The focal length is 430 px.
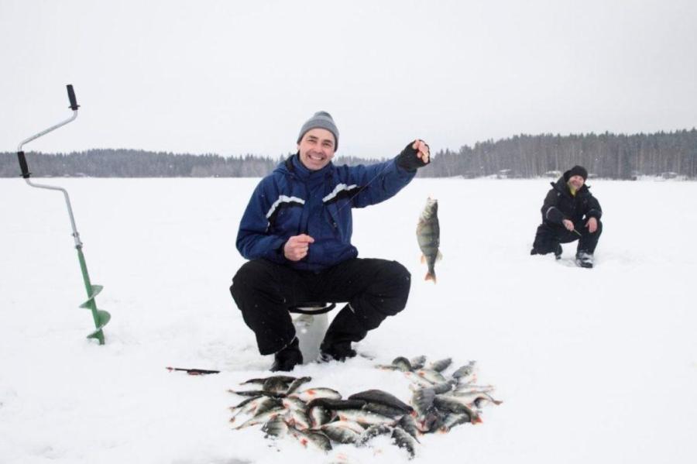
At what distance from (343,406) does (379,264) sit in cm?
121

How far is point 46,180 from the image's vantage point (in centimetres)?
5659

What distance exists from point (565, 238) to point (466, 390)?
5.71 m

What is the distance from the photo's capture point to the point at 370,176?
12.4 ft

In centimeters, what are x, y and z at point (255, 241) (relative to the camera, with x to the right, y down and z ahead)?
(-74, 7, 343)

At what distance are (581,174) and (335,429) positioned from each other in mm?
6777

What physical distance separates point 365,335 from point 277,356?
2.74 feet

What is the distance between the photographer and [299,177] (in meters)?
3.61

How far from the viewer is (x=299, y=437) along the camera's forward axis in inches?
93.6

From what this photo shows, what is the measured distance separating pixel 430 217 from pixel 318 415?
1.76 m

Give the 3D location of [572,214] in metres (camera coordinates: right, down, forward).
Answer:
(3.98, -0.32, 7.64)

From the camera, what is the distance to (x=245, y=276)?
3.21m

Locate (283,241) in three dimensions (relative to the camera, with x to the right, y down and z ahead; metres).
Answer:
(-0.51, 0.07, 3.39)

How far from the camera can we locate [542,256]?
7797 mm

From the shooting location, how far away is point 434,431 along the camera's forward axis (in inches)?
97.7

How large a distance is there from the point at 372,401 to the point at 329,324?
1197 mm

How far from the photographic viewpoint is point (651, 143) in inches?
2886

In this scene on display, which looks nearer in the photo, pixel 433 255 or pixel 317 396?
pixel 317 396

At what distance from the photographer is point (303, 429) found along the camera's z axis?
2467mm

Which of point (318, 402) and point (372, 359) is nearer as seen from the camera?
point (318, 402)

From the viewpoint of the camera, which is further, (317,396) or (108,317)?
(108,317)
